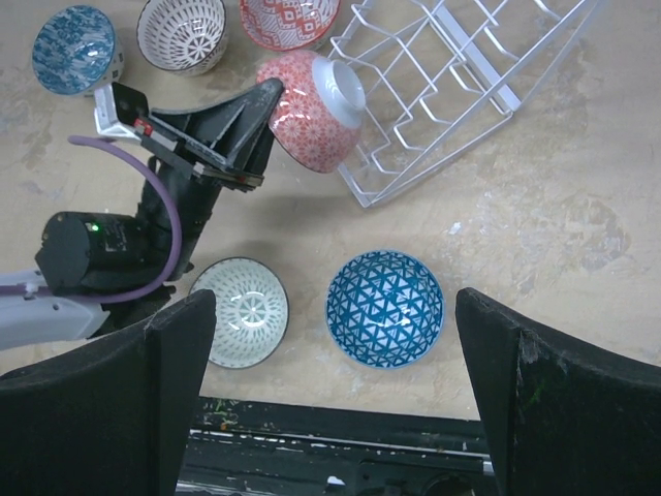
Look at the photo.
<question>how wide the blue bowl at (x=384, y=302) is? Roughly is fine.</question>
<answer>116 mm</answer>
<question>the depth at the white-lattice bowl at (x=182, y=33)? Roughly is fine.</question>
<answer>516 mm</answer>
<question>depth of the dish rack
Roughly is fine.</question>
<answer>472 mm</answer>
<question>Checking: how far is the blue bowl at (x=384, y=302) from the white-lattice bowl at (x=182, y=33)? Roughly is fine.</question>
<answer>425 mm</answer>
